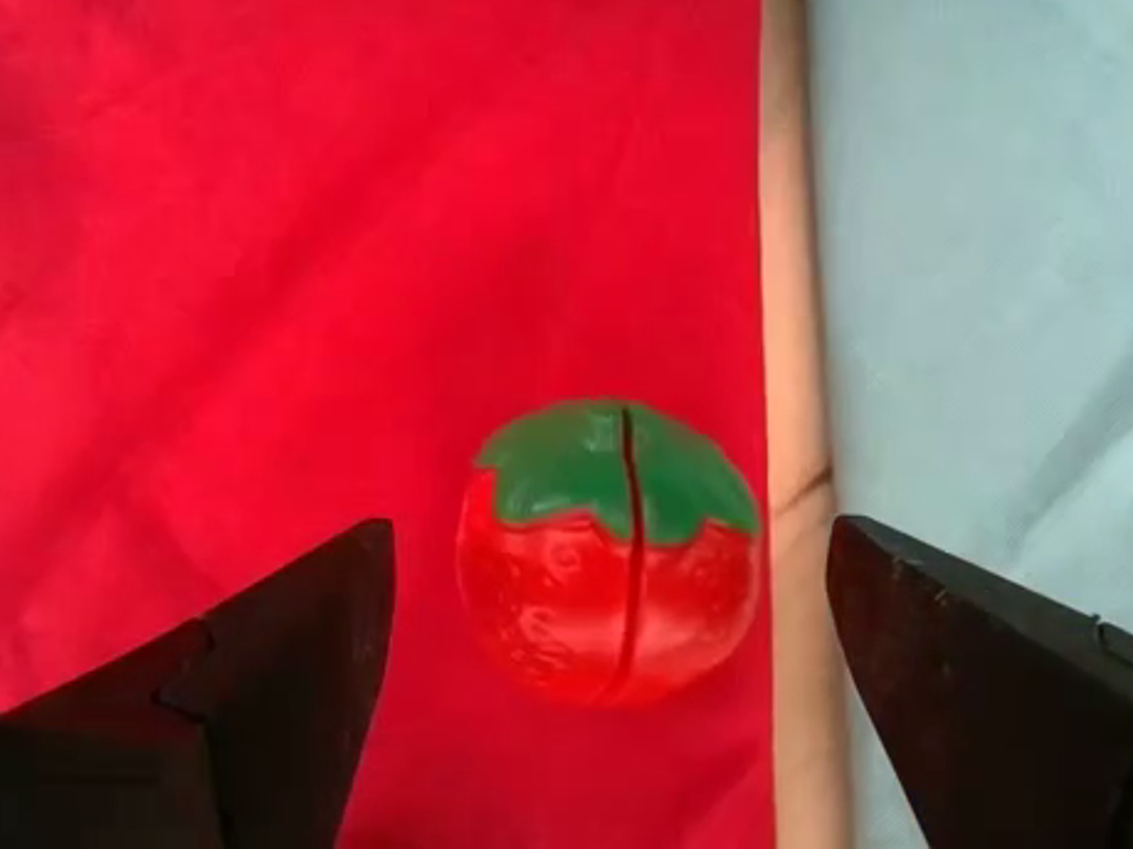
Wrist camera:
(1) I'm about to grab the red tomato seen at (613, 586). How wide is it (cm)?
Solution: about 4.2 cm
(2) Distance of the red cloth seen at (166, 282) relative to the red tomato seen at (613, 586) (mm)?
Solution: about 96 mm
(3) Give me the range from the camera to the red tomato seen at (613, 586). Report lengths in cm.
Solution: about 10.2 cm
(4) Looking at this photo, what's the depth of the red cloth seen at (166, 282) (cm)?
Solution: about 14.1 cm
